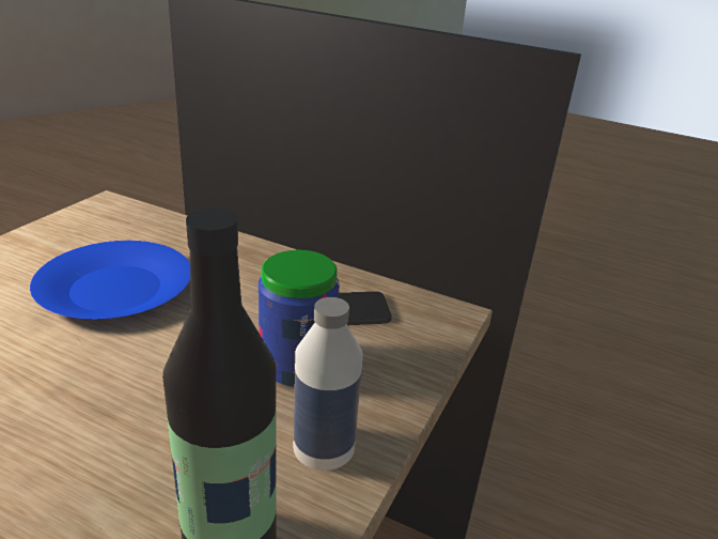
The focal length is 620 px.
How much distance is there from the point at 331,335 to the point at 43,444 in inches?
12.12

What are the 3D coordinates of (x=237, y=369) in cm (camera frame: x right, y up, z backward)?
(-7.8, -6.4, -40.1)

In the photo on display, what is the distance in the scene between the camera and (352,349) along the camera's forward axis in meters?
0.548

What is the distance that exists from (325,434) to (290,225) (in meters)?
0.702

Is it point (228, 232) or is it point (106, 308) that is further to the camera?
point (106, 308)

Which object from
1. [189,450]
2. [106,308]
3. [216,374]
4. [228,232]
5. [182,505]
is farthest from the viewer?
[106,308]

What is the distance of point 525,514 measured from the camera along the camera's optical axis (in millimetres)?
1509

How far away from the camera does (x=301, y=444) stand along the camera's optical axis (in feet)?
1.940

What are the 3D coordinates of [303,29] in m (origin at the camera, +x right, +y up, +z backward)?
(-0.091, 0.397, -1.032)

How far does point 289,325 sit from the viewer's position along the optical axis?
2.128ft

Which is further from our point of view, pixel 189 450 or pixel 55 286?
pixel 55 286

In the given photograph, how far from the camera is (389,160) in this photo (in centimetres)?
106.6

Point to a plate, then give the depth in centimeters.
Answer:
[110,279], 85.2 centimeters

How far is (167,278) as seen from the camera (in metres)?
0.857

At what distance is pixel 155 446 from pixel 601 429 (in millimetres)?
1503

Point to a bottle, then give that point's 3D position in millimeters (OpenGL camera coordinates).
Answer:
[327,388], at (-28, -104, -546)

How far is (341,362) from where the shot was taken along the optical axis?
1.772ft

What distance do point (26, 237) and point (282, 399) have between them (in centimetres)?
52.6

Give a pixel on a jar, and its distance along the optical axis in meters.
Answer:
(292,303), 0.636 meters

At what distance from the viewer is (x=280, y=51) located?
106.9 centimetres
